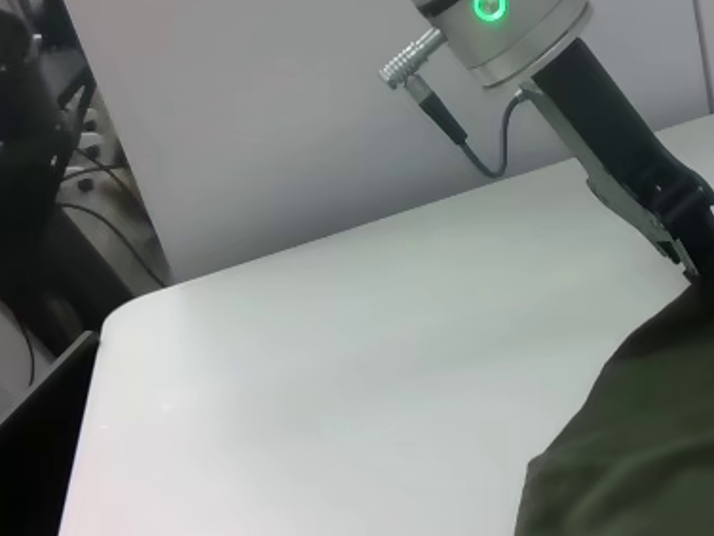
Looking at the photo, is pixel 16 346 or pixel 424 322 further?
pixel 16 346

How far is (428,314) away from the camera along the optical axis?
2.053 feet

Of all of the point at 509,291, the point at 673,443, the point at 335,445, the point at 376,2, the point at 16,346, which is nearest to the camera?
the point at 673,443

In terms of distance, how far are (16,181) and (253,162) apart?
82.4cm

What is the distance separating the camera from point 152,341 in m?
0.70

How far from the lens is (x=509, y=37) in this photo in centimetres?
46.6

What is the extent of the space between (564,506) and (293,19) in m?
0.41

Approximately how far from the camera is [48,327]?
5.470 feet

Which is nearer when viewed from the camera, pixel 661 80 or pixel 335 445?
pixel 335 445

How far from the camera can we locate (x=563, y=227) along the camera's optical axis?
0.68 metres

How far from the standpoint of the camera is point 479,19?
0.46 metres

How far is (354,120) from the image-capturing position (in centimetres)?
76.6

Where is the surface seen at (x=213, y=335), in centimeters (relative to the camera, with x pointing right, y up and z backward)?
(-8.4, -4.0, -68.2)

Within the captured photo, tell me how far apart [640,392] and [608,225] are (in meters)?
0.18

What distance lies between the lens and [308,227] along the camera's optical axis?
31.38 inches

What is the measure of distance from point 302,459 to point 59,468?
8.49 inches

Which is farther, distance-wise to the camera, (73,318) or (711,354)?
(73,318)

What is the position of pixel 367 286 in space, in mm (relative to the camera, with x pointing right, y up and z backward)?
(6, -11, -682)

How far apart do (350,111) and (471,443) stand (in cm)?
32.2

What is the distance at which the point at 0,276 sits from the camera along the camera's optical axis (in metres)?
1.63

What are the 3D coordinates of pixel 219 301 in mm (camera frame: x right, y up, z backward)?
(-86, -21, -727)

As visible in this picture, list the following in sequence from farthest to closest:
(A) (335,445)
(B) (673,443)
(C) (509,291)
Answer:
(C) (509,291)
(A) (335,445)
(B) (673,443)

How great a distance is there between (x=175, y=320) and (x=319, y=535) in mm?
272
